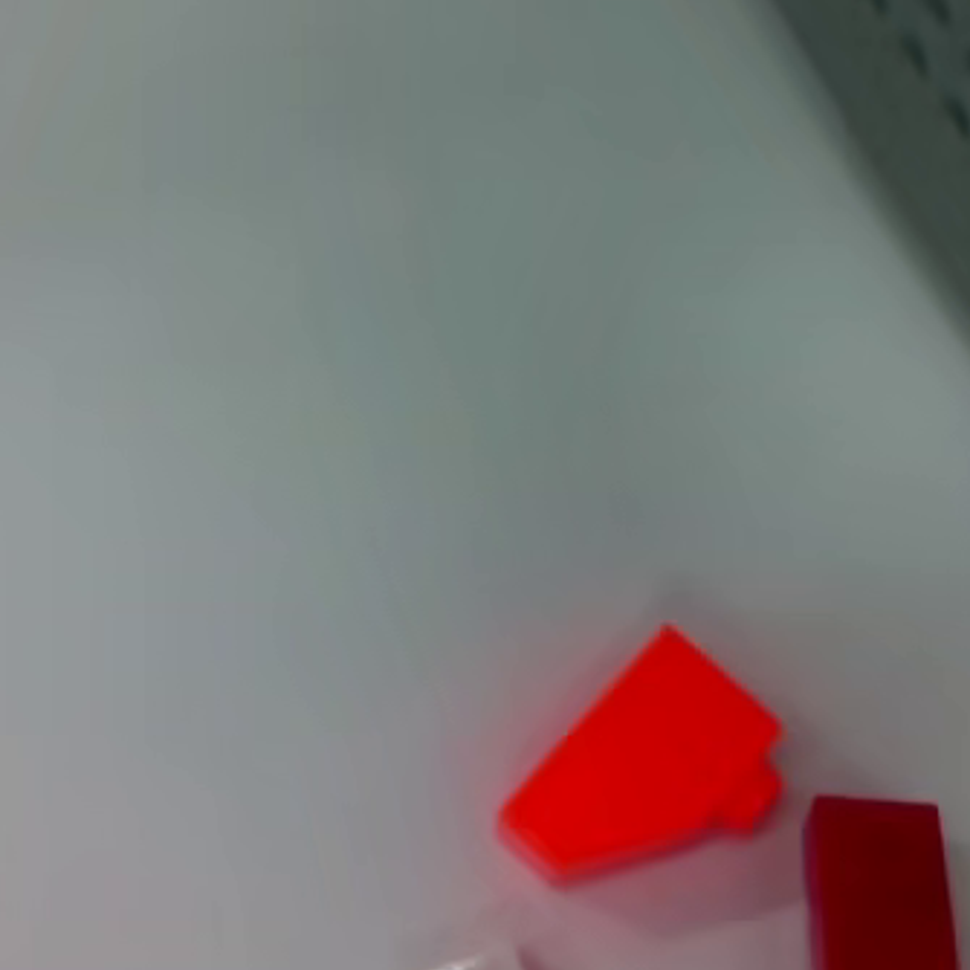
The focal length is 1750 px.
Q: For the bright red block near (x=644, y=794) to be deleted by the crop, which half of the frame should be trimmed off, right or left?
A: right
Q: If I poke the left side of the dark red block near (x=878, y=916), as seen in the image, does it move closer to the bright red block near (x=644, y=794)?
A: no
